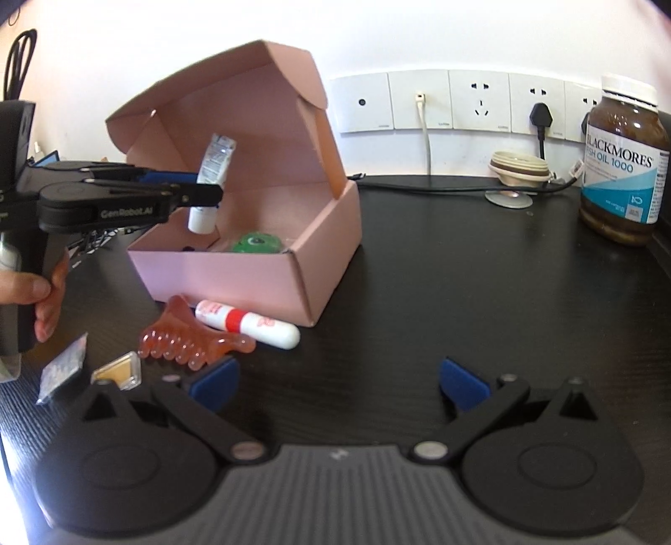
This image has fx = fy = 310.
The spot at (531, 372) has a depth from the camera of 140 mm.
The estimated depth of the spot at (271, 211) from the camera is 288 mm.
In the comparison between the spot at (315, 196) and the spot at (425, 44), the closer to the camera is the spot at (315, 196).
